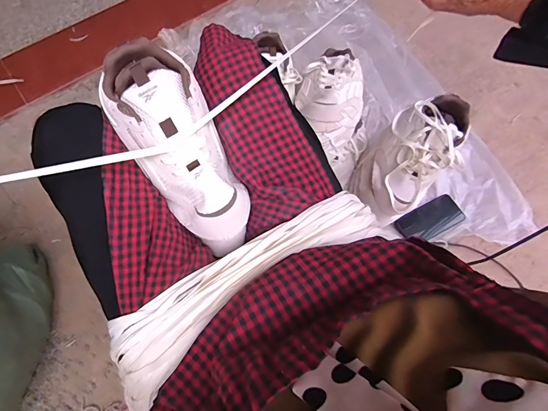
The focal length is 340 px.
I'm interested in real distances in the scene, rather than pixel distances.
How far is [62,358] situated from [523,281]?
101.2 cm

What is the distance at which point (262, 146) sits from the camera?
1.343 feet

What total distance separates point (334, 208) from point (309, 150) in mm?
76

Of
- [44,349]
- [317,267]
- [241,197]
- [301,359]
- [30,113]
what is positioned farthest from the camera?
[30,113]

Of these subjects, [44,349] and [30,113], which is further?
[30,113]

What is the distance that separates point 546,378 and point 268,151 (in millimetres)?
306

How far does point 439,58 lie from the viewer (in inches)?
40.73

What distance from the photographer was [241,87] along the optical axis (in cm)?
40.6

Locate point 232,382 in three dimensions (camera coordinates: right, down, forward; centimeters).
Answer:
(-3.0, 12.8, 24.7)

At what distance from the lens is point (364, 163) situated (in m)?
0.787

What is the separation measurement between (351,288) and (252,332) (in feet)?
0.311

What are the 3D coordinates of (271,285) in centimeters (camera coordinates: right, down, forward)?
(-0.3, 7.4, 32.1)

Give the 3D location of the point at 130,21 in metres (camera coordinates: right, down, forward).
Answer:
(-0.410, -0.525, 0.944)

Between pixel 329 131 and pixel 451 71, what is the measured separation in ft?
1.697

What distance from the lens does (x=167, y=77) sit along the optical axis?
374mm

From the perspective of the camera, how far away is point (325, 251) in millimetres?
347

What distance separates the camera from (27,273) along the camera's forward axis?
0.649 meters

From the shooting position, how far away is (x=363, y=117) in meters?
0.899

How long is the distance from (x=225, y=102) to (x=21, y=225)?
0.655m

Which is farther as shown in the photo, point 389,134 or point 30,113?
point 30,113

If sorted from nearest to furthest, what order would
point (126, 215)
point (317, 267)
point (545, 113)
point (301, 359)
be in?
point (301, 359), point (317, 267), point (126, 215), point (545, 113)

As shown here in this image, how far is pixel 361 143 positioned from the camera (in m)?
0.804
